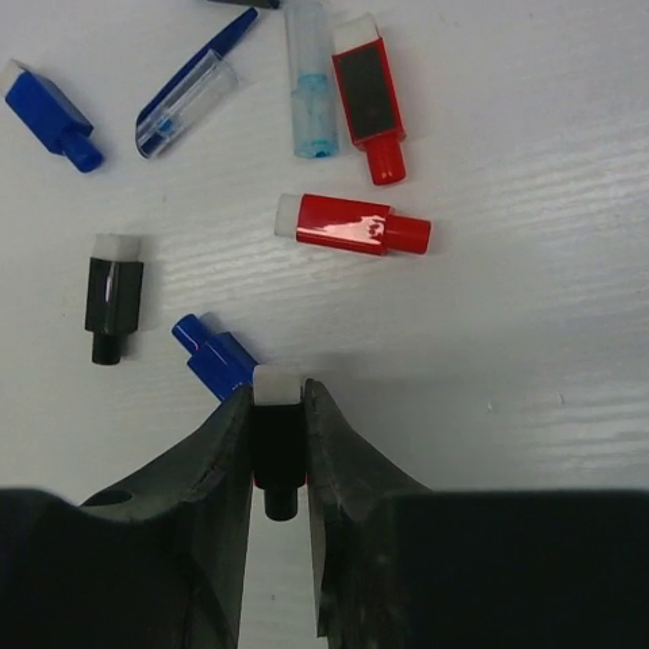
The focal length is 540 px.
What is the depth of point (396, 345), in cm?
14.7
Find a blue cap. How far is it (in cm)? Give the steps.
Position in the image: (221, 361)
Edges: (194, 372), (232, 335)
Apparent size = √((232 - 194)² + (372 - 335)²) = 53 px
Real size ≈ 1.5 cm
Depth = focal length × real size / apparent size = 540 × 1.5 / 53 = 15.3 cm
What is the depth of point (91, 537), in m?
0.041
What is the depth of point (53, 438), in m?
0.185
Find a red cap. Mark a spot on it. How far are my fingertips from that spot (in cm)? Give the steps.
Where the fingertips would meet: at (281, 397), depth ≈ 14.9 cm
Red cap: at (383, 149), depth ≈ 13.5 cm
Forward = object depth - fingertip depth = 13.5 - 14.9 = -1.4 cm
Right of the fingertips ≈ 2.6 cm
Down from the fingertips ≈ -6.5 cm
Distance = √(forward² + right² + down²) = √((-1.4)² + 2.6² + (-6.5)²) = 7.1 cm
